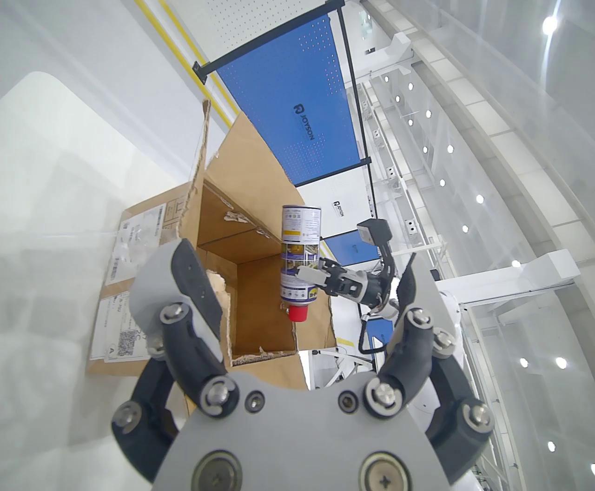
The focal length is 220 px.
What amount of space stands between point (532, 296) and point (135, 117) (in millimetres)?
6991

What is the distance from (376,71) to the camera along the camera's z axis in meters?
6.310

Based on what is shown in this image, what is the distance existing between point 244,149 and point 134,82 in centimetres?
136.7

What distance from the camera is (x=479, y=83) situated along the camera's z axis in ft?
16.158

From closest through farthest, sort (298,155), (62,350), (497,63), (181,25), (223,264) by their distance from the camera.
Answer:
(62,350) → (223,264) → (181,25) → (298,155) → (497,63)

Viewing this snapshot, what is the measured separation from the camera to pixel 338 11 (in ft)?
4.560

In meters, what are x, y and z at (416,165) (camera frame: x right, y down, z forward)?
(3.441, -2.458, 6.720)

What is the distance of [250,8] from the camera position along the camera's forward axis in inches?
54.21

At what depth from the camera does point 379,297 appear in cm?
36.2

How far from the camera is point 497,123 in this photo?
185.58 inches

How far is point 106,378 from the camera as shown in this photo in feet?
0.882

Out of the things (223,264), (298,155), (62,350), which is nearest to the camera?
(62,350)

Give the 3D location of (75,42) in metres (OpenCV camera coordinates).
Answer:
(-1.033, -0.916, 0.867)

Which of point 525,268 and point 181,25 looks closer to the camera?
point 181,25

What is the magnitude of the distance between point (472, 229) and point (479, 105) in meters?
3.037

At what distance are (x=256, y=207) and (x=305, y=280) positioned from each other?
0.524 ft

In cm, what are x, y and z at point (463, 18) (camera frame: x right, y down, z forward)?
(365.2, -521.4, 449.0)

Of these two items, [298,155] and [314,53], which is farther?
[298,155]

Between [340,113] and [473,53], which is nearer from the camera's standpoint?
[340,113]

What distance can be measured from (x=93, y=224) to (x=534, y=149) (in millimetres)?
6674

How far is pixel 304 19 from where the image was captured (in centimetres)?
142.5

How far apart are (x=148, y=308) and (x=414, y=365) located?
0.091 metres

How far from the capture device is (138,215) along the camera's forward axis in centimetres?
33.1
